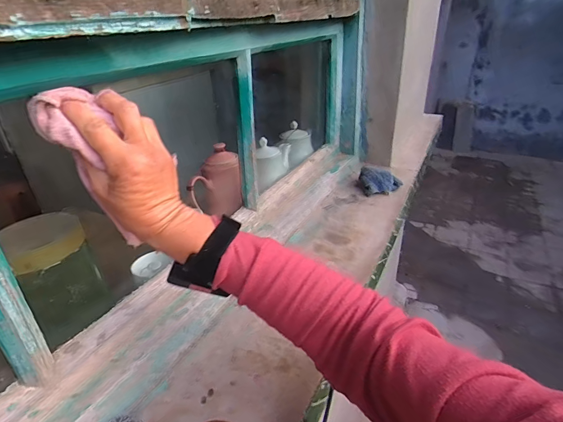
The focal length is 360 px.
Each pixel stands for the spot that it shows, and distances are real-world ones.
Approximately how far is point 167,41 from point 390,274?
1.942m

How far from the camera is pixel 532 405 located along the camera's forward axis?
22.1cm

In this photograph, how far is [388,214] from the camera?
30.49 inches

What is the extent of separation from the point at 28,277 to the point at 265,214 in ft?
1.297

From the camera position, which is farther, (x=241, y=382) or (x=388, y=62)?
(x=388, y=62)

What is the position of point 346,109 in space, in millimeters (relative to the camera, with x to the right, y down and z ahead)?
(174, -273, 951)

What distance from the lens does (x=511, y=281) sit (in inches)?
91.33

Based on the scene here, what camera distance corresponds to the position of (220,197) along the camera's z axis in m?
0.677

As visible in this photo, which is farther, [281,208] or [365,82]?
[365,82]

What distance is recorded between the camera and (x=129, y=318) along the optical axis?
1.422 ft

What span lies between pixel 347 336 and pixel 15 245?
1.194 feet

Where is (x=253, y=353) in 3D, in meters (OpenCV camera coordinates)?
(-0.036, 0.187, 0.466)

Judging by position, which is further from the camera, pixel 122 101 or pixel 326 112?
pixel 326 112

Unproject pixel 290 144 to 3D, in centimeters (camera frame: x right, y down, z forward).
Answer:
(2.3, -16.5, 88.1)

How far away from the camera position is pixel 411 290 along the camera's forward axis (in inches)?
86.33

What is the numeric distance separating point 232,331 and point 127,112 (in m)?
0.318

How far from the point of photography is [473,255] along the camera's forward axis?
261.8cm

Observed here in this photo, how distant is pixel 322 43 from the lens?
857mm

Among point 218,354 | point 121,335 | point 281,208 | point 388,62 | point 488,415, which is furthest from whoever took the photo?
point 388,62

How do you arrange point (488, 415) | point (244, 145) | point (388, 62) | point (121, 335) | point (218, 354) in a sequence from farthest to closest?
point (388, 62), point (244, 145), point (218, 354), point (121, 335), point (488, 415)

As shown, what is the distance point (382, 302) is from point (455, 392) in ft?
0.344

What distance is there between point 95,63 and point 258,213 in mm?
394

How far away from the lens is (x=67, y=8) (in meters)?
0.254
